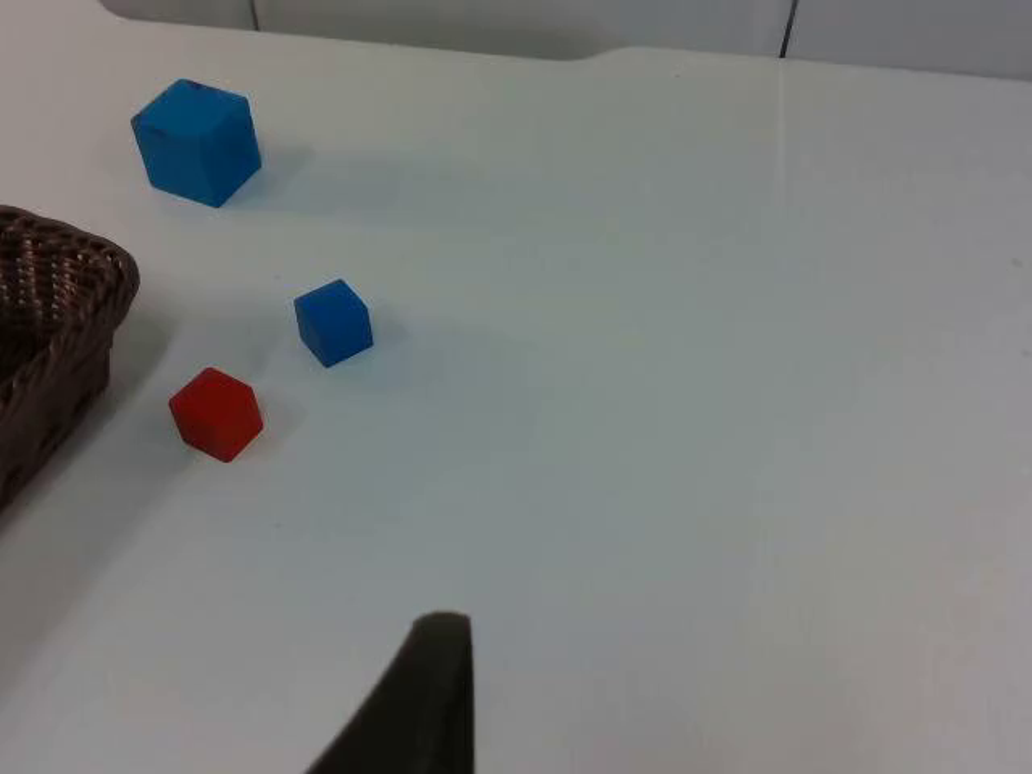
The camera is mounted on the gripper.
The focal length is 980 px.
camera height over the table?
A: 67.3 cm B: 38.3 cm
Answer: B
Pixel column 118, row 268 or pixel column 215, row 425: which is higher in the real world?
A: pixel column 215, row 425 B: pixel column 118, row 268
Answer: B
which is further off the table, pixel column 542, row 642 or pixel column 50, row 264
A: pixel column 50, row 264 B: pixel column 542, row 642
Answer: A
